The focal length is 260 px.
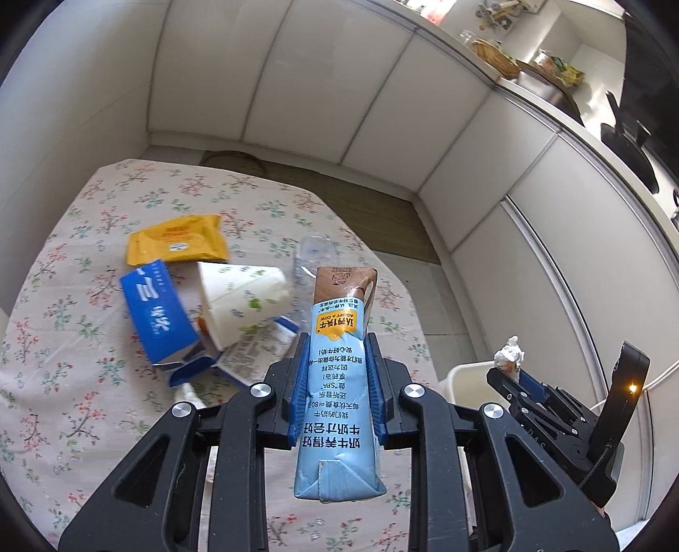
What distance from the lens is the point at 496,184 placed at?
2.421 ft

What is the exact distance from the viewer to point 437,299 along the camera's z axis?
0.881m

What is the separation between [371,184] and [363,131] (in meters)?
0.269

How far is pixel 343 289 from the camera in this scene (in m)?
0.124

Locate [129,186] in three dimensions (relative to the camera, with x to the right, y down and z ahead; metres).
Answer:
(-0.340, -0.148, 0.303)

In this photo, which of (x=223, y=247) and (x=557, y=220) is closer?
(x=223, y=247)

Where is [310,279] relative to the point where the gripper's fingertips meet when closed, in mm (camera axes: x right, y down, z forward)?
(-37, -33, 198)

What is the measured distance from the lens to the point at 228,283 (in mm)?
224

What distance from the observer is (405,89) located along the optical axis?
2.402 feet

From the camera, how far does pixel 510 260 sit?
0.678 meters

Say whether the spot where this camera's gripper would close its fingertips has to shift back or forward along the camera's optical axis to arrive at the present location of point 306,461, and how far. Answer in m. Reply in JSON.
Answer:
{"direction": "back", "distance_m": 0.058}

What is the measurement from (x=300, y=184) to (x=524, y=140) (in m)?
0.829

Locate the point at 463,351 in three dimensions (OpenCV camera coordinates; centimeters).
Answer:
(41.6, 24.7, 78.6)

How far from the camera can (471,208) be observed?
33.22 inches

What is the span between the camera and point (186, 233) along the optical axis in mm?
289

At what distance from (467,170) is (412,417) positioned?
3.381 feet

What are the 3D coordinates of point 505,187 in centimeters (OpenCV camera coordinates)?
(54.9, -30.1, 70.5)

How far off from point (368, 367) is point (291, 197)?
400 mm

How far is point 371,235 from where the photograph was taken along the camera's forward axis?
0.927 m

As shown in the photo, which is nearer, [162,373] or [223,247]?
[162,373]

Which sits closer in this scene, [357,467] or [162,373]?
[357,467]

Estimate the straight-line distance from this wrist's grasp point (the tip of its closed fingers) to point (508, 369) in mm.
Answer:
179

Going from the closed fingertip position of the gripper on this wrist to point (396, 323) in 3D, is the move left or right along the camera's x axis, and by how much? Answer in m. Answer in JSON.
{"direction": "right", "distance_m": 0.084}

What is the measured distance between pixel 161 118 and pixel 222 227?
2.522ft

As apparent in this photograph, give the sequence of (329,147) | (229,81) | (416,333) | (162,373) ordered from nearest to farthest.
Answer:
(162,373)
(416,333)
(229,81)
(329,147)

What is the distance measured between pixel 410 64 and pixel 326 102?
12.93 inches

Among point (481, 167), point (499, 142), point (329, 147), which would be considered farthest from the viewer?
point (329, 147)
